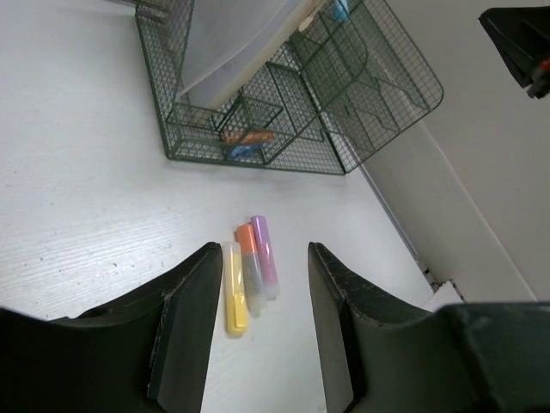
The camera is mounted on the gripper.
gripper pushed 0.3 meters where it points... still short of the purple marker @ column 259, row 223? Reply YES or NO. NO
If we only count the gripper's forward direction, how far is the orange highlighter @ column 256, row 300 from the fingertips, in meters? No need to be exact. about 0.10 meters
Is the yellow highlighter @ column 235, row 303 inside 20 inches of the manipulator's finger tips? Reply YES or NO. YES
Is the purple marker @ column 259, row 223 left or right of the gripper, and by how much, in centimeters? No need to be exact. 2 centimeters left
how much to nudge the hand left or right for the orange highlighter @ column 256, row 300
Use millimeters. 21 millimeters left
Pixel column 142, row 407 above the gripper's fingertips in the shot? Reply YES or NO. NO
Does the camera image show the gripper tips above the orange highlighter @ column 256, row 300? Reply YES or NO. YES
